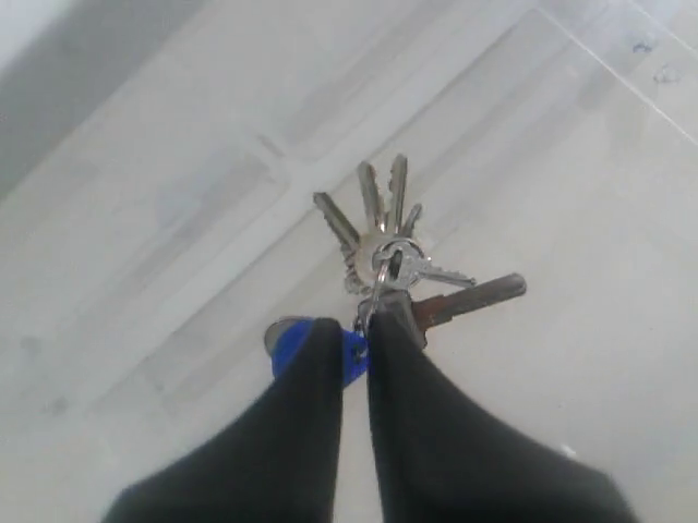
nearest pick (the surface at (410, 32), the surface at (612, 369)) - The surface at (612, 369)
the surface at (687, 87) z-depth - 0.27 m
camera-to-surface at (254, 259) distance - 0.32 m
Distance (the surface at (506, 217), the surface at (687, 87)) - 0.11 m
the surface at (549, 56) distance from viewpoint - 0.29 m
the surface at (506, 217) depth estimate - 0.28 m
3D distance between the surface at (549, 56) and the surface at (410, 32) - 0.08 m
